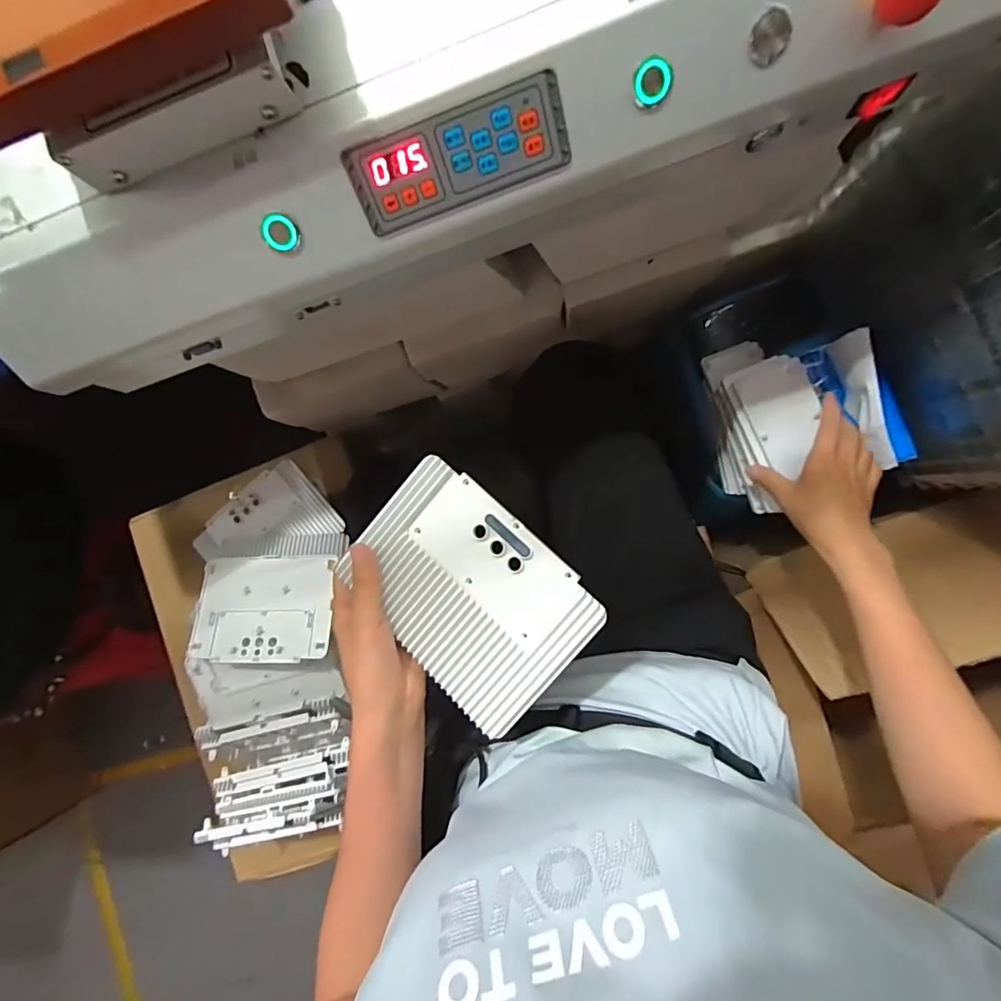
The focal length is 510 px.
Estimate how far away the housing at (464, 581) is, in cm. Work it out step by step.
Edges: (377, 513), (557, 678)
True span: about 18.7 cm
Apparent span = sqrt((557 - 377)^2 + (678 - 513)^2) = 244 px
Depth = focal length * true span / apparent span = 510 * 18.7 / 244 = 39.1 cm
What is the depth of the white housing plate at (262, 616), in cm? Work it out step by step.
Edges: (195, 611), (332, 610)
True span: about 17.7 cm
Apparent span = sqrt((332 - 195)^2 + (611 - 610)^2) = 137 px
Depth = focal length * true span / apparent span = 510 * 17.7 / 137 = 65.9 cm
